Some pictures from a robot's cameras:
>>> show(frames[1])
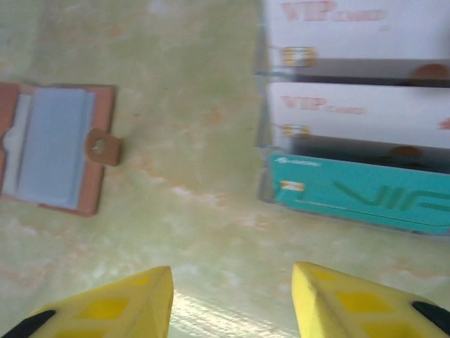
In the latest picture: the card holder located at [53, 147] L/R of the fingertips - left
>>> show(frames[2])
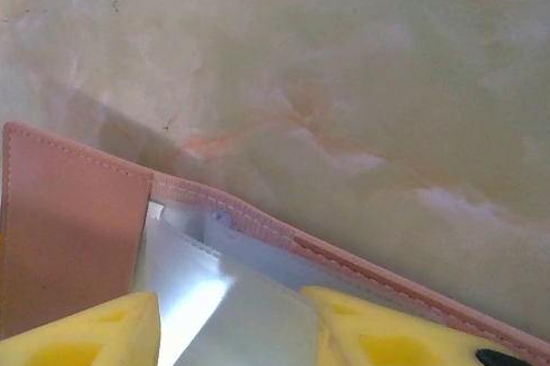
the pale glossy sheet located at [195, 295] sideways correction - left by 0.009 meters
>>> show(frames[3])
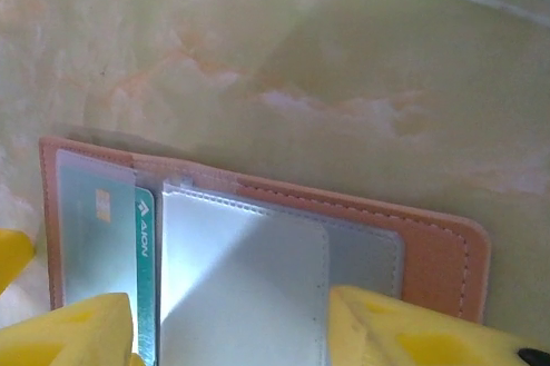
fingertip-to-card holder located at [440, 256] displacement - right by 0.044 meters / up by 0.012 meters / forward by 0.003 meters
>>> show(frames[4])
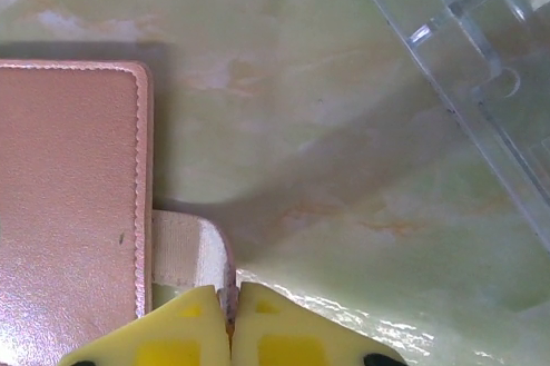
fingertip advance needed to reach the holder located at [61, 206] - 0.035 meters
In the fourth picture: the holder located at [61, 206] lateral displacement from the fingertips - left by 0.047 meters
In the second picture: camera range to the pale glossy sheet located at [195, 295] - 0.117 meters
